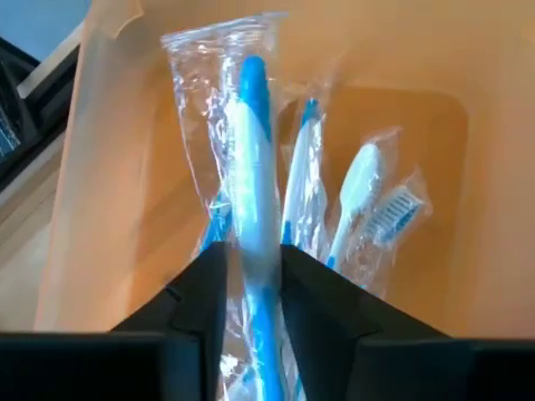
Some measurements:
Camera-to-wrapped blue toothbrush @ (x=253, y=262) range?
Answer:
96 millimeters
